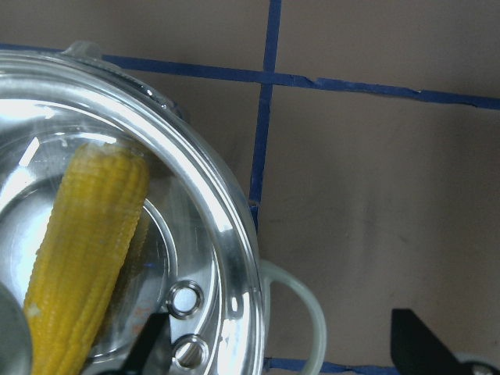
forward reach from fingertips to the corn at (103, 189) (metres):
0.05
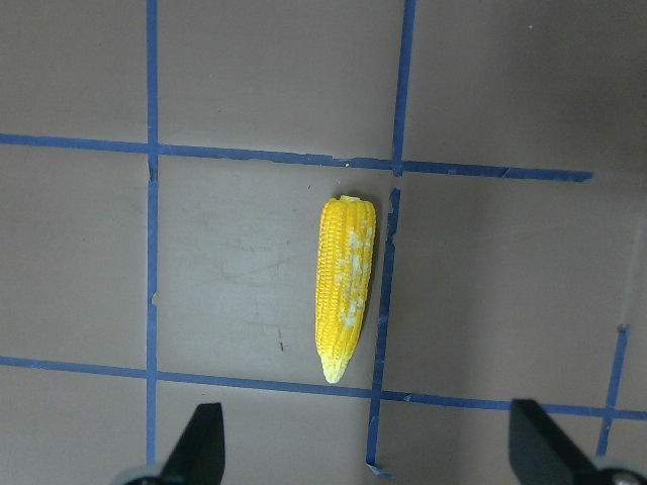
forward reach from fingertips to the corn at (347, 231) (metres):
0.27
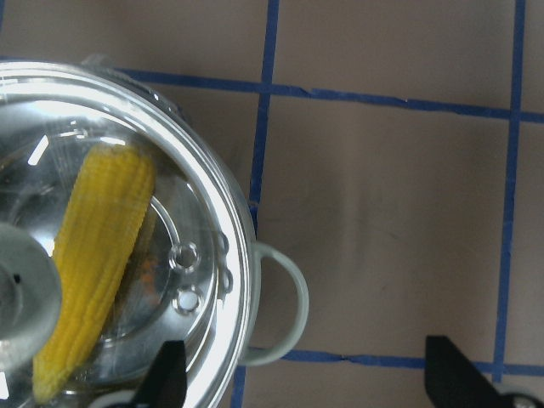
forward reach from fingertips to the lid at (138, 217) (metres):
0.11
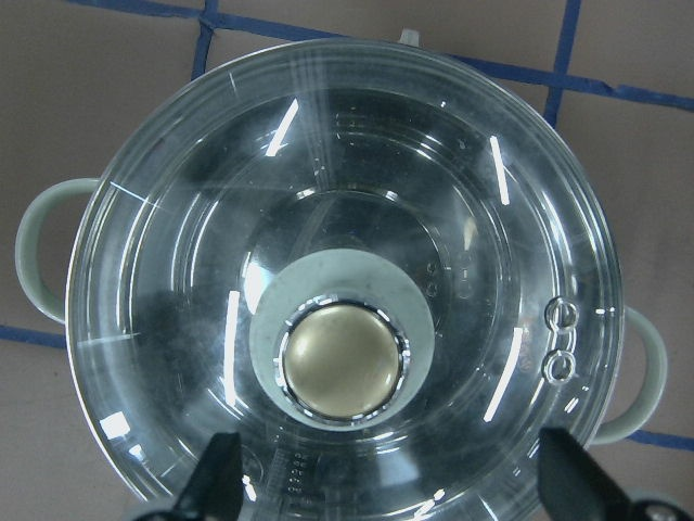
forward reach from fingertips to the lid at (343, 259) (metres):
0.03
